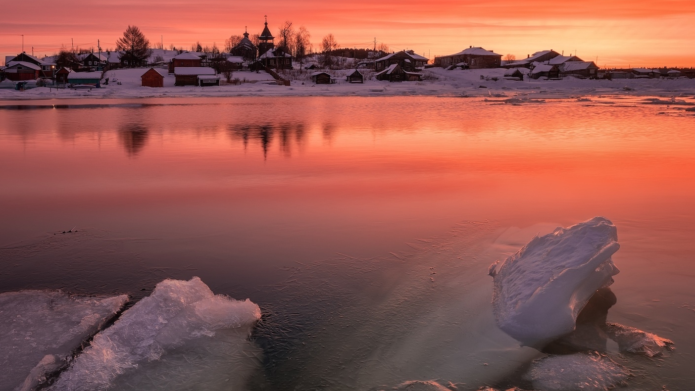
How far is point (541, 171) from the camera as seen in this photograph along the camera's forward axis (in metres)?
13.6

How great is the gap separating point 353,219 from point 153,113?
27.1m

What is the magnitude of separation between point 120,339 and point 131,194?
6.32m

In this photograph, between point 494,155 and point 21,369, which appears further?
point 494,155

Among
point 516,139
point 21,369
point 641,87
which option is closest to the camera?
point 21,369

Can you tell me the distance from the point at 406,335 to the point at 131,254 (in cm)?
388

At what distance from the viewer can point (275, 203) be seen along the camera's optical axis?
32.4ft

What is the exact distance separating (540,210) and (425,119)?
21.0 m

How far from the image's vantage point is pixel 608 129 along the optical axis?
81.2ft

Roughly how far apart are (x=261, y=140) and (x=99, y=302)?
14586mm

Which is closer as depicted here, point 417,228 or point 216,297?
point 216,297

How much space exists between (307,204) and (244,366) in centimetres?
551

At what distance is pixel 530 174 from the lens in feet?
43.2

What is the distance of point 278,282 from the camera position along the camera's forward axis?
620 centimetres

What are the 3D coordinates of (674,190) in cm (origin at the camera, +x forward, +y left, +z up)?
(1148, -644, 8)

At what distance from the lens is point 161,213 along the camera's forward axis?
9.06m

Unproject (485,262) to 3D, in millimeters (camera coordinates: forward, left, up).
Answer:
(6998, -1705, -830)

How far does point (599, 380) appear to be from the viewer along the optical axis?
4.46 meters

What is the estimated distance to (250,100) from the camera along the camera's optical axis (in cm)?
5133

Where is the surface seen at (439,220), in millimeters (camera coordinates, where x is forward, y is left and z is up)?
(8924, -1451, -402)

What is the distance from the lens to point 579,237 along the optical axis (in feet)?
19.9

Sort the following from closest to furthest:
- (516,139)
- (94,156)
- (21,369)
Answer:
1. (21,369)
2. (94,156)
3. (516,139)
